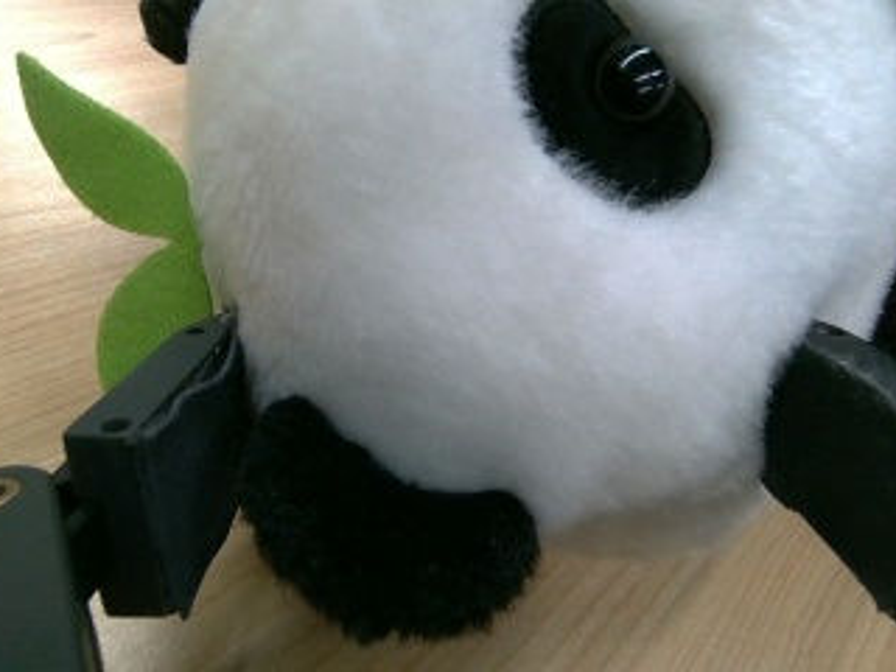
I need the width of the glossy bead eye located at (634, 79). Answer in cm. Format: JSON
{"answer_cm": 1.0}

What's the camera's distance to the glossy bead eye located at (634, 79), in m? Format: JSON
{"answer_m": 0.077}

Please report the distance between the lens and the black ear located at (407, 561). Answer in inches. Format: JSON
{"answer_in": 3.1}

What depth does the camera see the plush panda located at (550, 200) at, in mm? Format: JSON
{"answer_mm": 75}

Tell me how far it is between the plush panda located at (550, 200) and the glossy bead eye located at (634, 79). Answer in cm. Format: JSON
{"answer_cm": 2.0}

